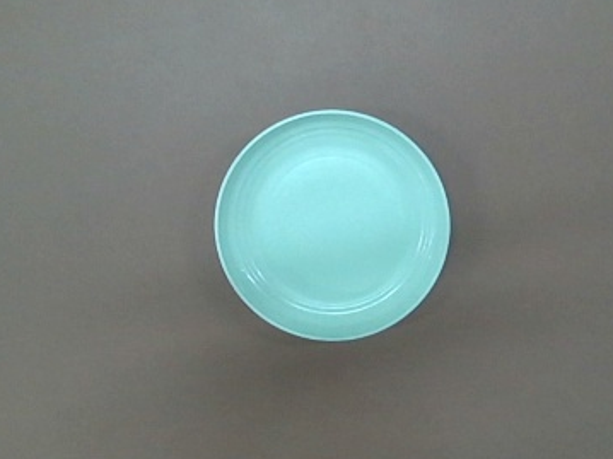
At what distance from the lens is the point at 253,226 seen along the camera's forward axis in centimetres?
57.6

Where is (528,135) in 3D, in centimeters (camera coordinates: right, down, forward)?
(19.2, -8.1, 56.3)

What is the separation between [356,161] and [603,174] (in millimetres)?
218

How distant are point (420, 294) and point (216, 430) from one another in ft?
0.760

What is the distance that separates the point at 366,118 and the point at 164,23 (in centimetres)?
18.7

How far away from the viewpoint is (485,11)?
0.547 metres

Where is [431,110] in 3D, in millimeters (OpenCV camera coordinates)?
(107, -102, 562)

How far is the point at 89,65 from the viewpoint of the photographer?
1.859ft

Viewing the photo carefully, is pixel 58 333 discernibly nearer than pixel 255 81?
No

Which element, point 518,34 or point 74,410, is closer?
point 518,34

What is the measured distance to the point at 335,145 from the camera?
562 mm

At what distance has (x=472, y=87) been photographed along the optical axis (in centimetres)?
55.8

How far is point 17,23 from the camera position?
0.563 meters

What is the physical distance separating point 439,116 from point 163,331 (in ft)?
1.019

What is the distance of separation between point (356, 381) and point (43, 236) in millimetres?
307

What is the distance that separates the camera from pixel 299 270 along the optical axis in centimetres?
58.3

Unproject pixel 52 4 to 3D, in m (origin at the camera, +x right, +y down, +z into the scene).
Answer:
(-0.210, -0.187, 0.559)

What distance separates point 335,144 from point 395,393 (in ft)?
0.771

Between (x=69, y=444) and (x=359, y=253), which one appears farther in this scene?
(x=69, y=444)

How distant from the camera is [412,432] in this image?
2.007ft

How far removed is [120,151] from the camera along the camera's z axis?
57.8 centimetres
